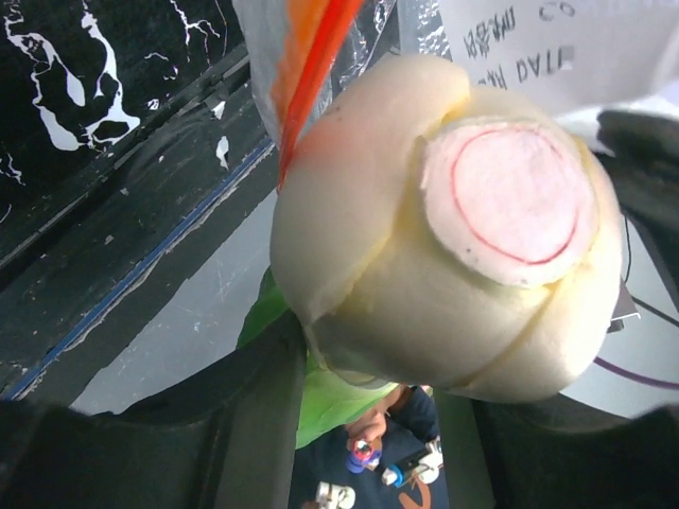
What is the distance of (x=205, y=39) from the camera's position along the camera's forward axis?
23.5 cm

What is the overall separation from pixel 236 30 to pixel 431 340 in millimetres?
234

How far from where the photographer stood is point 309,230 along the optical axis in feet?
0.269

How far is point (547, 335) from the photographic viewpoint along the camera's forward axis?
0.070m

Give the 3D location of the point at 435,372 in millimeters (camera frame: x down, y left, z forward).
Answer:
(20, -16, 75)

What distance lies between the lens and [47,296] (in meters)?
0.243

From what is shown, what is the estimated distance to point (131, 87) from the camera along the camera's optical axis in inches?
8.37

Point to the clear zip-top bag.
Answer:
(526, 48)

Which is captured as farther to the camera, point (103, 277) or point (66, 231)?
point (103, 277)

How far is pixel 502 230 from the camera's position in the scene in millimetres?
69

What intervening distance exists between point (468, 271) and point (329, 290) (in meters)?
0.023

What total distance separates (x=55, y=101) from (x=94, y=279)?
0.113m

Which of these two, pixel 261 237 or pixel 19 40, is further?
pixel 261 237

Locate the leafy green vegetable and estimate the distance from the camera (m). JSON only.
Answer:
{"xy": [441, 244], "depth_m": 0.069}

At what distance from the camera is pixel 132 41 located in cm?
20.0

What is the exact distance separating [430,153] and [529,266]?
0.076 feet

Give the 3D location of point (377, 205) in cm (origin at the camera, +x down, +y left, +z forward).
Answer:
(-0.8, -0.6, 7.4)

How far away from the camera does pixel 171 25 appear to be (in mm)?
213

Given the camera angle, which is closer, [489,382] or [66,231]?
[489,382]
